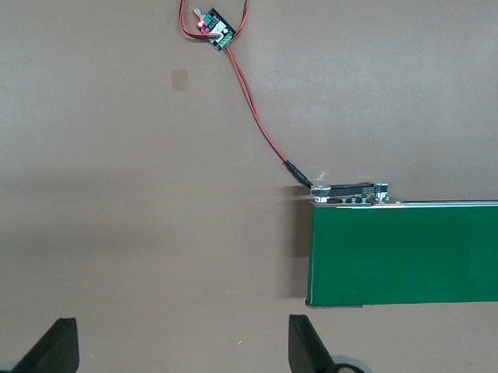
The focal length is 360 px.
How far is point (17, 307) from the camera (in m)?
0.582
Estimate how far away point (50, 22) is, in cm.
50.6
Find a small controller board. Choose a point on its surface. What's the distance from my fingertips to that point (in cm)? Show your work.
Where the fingertips would meet: at (185, 324), depth ≈ 16.4 cm
Small controller board: at (212, 23), depth ≈ 50.2 cm
Forward = object depth − fingertip depth = 50.2 − 16.4 = 33.8 cm
Right of the fingertips ≈ 1.6 cm
Down from the fingertips ≈ -29.6 cm
Straight-line distance = √(forward² + right² + down²) = √(33.8² + 1.6² + (-29.6)²) = 45.0 cm
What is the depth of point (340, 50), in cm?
52.3
